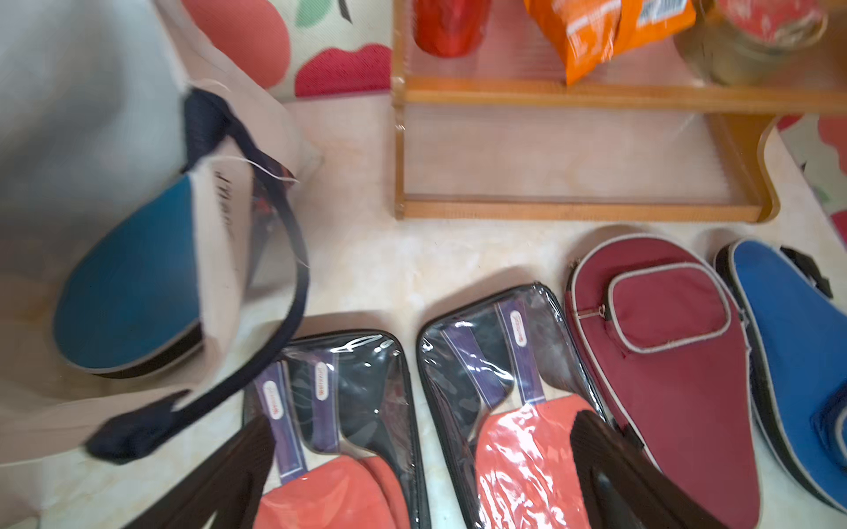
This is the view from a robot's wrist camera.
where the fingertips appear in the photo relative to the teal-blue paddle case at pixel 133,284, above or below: below
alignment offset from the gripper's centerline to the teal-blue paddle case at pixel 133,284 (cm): left: 28.4, down: 6.6
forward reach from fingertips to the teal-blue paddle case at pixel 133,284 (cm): 19.1
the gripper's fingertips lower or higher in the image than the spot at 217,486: higher
